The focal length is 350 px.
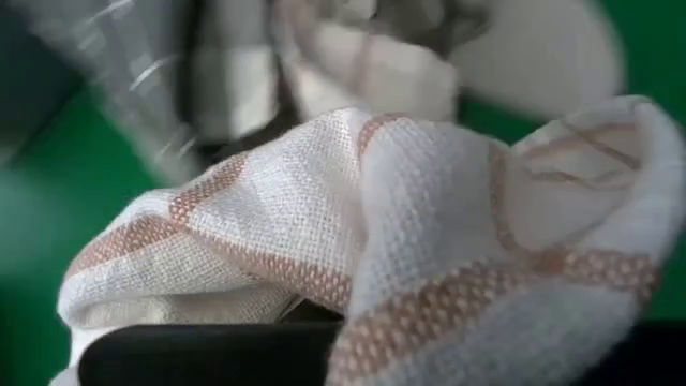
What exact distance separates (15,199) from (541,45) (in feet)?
1.28

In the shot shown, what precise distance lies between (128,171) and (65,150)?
0.06 m

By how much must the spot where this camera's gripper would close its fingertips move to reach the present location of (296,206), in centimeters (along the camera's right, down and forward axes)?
(-1.9, -1.7, -4.6)

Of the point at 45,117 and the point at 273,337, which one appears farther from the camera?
the point at 45,117

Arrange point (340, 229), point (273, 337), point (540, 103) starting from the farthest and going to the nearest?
point (540, 103) → point (340, 229) → point (273, 337)

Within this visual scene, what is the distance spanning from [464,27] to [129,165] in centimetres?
25.0

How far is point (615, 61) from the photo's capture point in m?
0.20

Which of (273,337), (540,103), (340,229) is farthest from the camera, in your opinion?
(540,103)

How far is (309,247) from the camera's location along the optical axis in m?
0.06

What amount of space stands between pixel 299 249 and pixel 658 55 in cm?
25.7

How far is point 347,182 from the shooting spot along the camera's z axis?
0.213 feet

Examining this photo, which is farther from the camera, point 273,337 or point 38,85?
point 38,85

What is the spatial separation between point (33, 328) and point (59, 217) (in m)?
0.08

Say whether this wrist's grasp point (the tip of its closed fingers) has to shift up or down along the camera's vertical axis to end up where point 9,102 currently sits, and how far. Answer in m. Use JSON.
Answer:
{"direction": "up", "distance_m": 0.084}

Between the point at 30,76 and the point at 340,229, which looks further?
the point at 30,76

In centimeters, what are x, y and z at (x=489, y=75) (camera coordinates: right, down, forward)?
(8.9, -7.5, 21.4)

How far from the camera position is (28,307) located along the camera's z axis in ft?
0.82

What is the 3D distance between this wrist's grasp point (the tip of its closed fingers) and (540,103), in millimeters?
163

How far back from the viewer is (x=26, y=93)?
24.2cm

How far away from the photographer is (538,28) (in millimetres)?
212

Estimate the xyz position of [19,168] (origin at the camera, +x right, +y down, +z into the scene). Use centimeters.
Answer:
(-25.5, -2.1, 26.9)

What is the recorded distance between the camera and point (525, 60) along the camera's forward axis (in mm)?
211

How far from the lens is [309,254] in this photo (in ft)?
0.20

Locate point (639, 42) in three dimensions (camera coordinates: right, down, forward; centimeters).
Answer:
(17.6, -9.2, 20.6)

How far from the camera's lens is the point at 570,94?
0.20 m

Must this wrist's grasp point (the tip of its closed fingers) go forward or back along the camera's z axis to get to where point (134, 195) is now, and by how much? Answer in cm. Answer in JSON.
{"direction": "forward", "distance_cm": 14.0}
